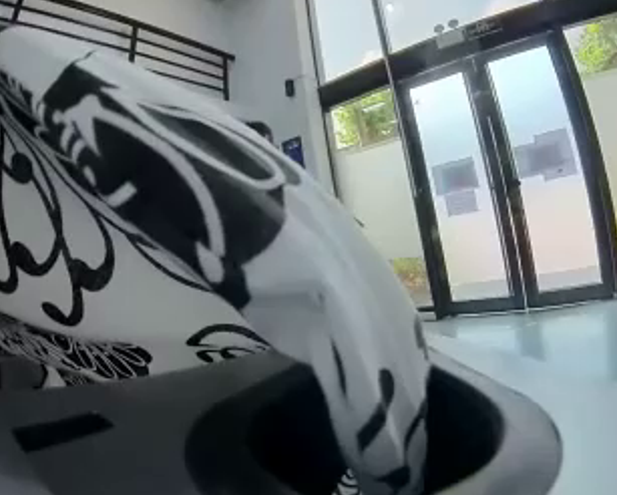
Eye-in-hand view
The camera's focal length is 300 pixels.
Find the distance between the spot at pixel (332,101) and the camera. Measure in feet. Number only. 10.3
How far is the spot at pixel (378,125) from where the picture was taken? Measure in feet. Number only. 9.5
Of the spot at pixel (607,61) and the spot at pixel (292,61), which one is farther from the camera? spot at pixel (292,61)
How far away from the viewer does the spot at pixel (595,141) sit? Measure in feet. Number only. 5.2
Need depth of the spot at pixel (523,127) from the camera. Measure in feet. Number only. 6.5
